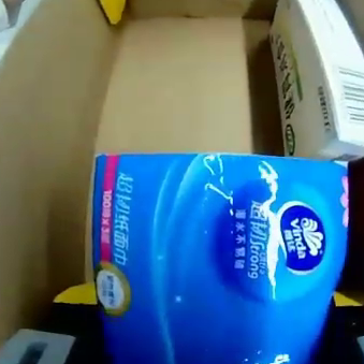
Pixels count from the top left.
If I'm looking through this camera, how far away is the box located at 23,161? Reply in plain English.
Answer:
Around 7.7 cm.
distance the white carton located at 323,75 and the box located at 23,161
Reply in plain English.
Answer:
Roughly 12.4 cm in a straight line.
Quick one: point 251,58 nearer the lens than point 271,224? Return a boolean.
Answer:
false
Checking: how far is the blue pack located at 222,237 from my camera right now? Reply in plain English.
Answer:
It's about 6.1 cm away.
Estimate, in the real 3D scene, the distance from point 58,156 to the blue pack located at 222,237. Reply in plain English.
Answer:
8.9 cm or so.
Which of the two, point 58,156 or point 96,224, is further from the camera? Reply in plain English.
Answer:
It would be point 58,156.
